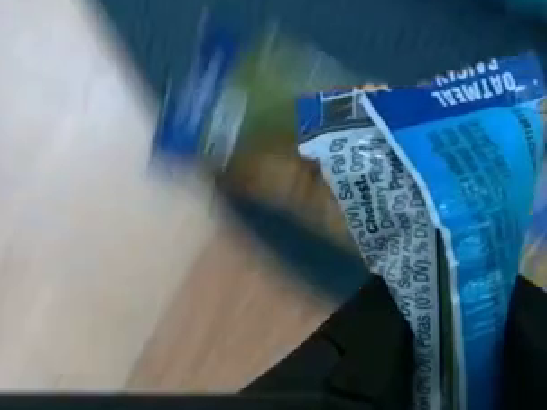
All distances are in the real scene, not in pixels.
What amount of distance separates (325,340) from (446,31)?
12.0 centimetres

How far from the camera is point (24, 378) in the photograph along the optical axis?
16.4 centimetres

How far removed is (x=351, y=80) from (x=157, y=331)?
85 millimetres

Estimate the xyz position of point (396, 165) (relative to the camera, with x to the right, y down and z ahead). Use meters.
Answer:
(0.017, -0.005, 0.079)

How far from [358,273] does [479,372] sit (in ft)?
0.280

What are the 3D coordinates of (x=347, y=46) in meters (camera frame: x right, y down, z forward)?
(0.021, -0.044, 0.161)

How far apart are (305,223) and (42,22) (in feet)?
0.280

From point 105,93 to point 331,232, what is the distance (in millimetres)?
70

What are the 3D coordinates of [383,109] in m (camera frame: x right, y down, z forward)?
(0.016, -0.014, 0.082)

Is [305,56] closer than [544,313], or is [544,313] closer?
[544,313]

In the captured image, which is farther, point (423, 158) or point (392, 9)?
point (392, 9)

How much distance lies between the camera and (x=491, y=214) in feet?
0.249

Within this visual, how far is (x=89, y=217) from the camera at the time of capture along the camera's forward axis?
164 mm

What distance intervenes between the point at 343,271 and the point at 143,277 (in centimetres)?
5.3

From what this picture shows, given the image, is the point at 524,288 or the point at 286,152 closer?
the point at 524,288

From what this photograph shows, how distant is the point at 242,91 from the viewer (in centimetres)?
16.0

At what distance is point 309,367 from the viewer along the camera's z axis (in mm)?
66

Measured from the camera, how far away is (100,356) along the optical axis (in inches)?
6.47

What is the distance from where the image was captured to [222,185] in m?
0.163

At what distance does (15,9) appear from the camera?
163 millimetres

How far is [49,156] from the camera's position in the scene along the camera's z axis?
0.163 m
